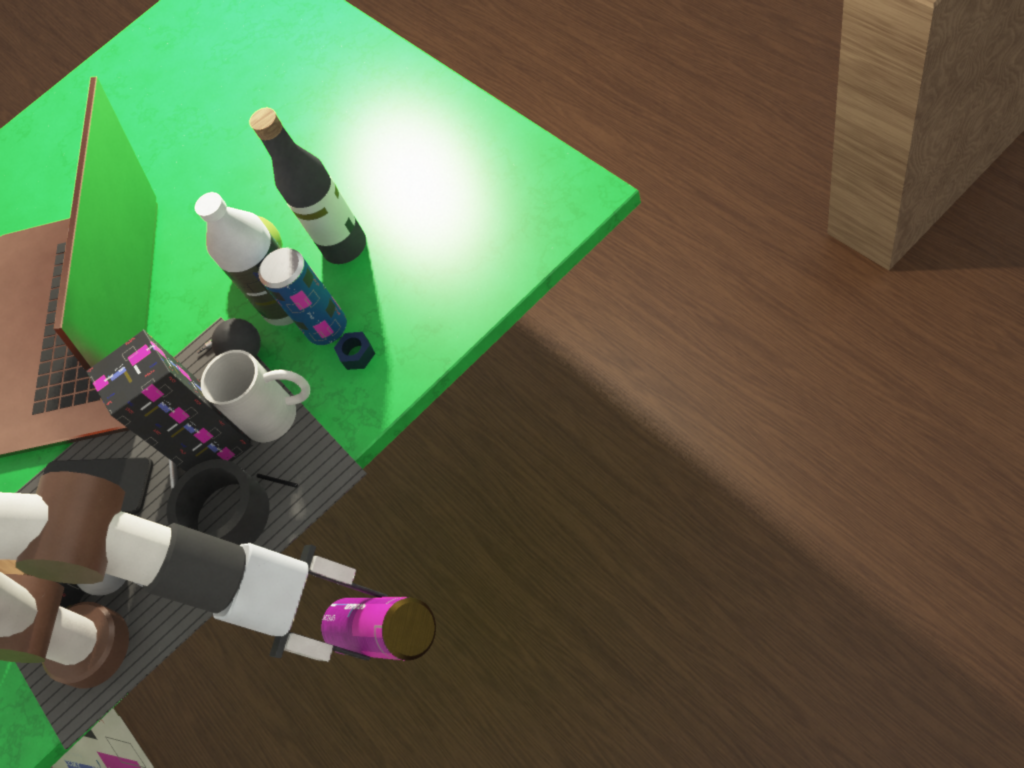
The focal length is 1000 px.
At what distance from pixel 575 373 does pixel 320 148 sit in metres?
0.85

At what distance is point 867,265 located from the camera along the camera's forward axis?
200.4 centimetres

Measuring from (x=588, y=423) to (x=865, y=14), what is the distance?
88.2 cm

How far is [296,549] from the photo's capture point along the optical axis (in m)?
2.01

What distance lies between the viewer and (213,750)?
1.85 m

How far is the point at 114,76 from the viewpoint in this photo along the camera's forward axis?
1.52 metres

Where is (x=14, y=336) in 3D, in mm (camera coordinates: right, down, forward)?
(-646, -62, 1295)

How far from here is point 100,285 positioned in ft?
3.66

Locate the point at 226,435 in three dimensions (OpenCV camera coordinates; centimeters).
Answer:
(-31.6, 5.7, 110.4)

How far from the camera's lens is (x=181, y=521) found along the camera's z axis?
107.5cm

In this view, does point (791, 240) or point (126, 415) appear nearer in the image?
point (126, 415)

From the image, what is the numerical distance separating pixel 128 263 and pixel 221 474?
311 mm

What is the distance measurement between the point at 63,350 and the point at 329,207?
40.5 centimetres

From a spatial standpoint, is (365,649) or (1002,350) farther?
(1002,350)

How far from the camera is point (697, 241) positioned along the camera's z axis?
2.12m

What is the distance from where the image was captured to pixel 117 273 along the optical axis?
3.857 feet

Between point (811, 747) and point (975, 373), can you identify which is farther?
point (975, 373)
